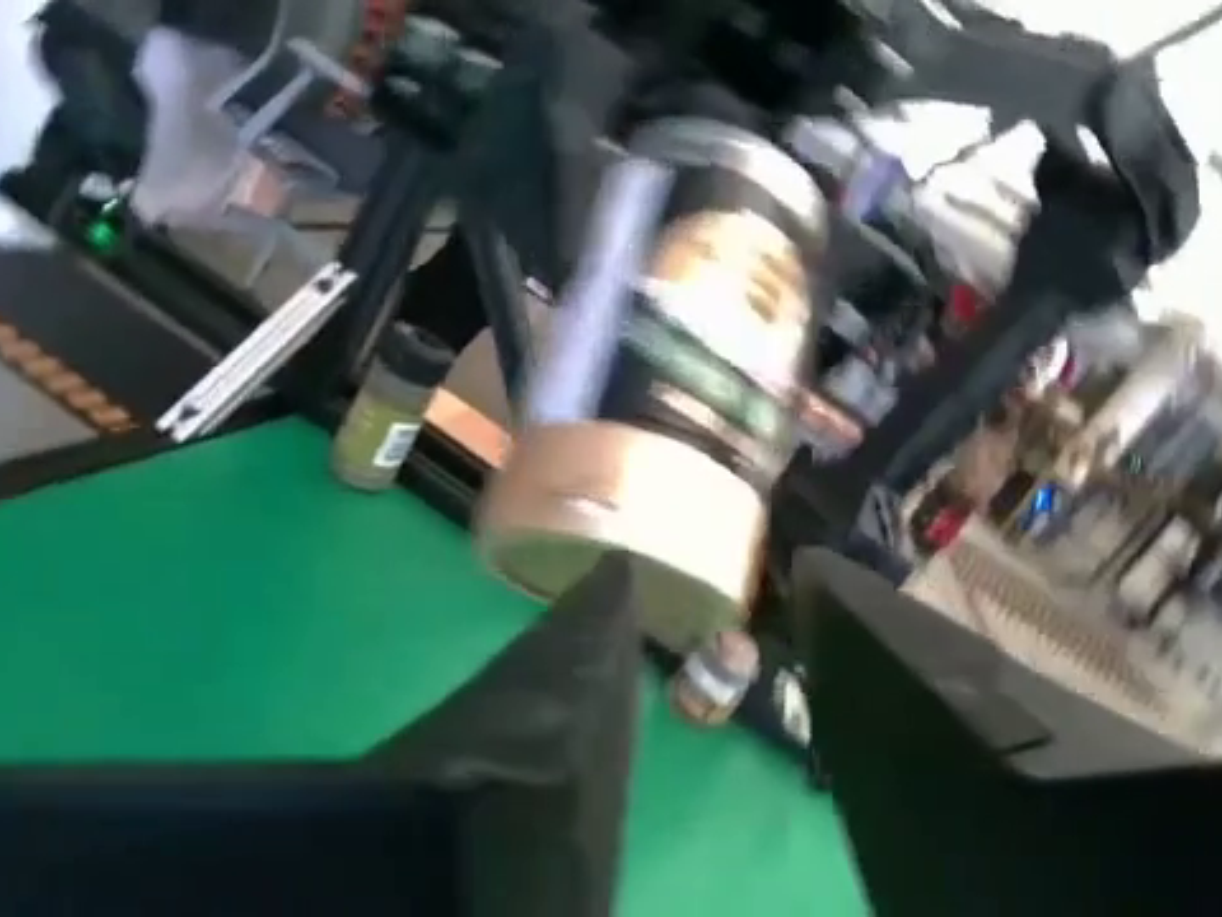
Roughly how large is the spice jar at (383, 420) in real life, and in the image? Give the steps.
Real size ≈ 11.0 cm
Endpoints: (351, 486), (426, 335)
Apparent size = √((426 - 351)² + (486 - 335)²) = 169 px
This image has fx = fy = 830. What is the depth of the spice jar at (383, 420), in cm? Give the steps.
Distance = focal length · real size / apparent size = 830 · 11.0 / 169 = 54.0 cm
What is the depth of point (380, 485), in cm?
54.0
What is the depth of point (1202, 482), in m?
4.438
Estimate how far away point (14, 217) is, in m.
0.605
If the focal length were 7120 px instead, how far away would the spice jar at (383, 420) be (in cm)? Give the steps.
Distance = focal length · real size / apparent size = 7120 · 11.0 / 169 = 463.4 cm
